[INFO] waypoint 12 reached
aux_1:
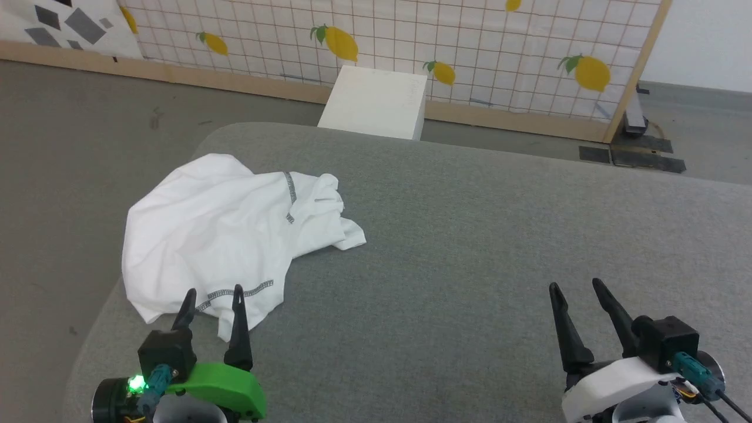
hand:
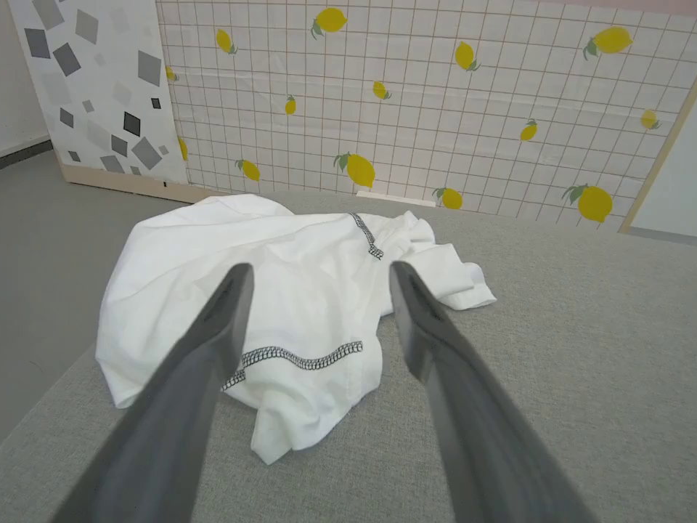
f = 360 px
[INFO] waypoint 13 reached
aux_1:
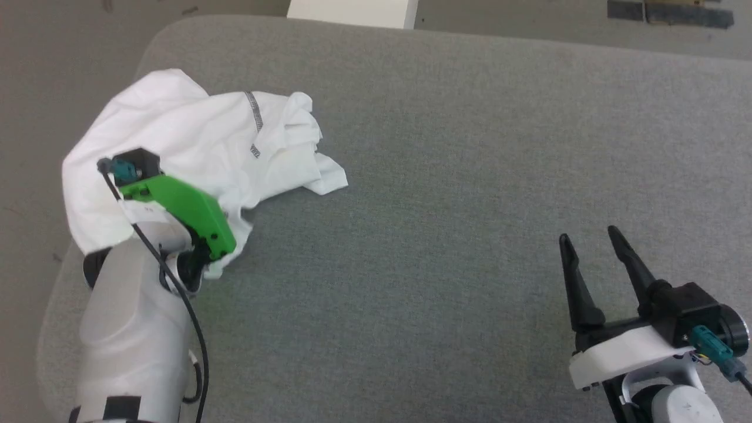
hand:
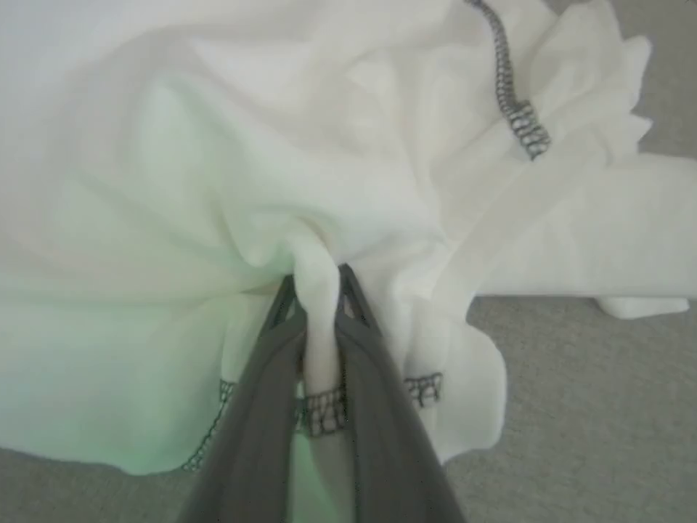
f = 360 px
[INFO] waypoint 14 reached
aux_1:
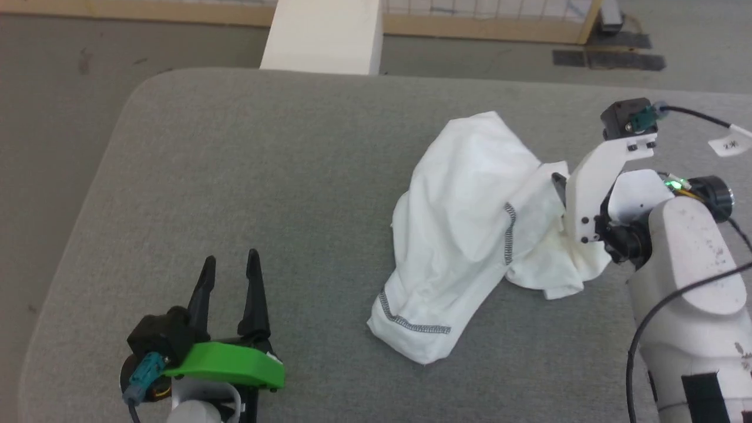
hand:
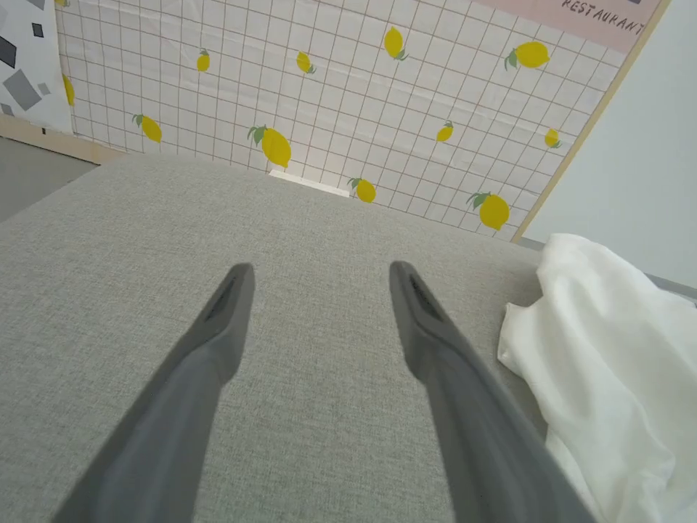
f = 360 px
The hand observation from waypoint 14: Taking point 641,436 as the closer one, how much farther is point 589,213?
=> 96.0 cm
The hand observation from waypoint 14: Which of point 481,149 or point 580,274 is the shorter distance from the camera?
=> point 580,274
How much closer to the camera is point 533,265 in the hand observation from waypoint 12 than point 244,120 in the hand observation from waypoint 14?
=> 48.4 cm
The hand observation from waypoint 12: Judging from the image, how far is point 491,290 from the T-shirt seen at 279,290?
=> 19.7 cm
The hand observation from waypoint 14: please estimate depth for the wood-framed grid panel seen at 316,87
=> 81.6 cm
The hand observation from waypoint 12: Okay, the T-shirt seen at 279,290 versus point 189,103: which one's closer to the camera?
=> the T-shirt seen at 279,290
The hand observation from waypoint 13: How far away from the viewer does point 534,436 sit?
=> 13.6 cm
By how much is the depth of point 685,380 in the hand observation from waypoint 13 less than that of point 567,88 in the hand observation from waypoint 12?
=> 66.4 cm
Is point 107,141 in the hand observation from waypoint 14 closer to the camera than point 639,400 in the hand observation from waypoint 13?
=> no
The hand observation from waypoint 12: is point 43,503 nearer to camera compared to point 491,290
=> yes
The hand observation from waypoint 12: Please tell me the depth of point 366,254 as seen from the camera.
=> 31.7 cm
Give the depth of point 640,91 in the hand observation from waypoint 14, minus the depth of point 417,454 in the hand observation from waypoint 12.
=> 74.0 cm
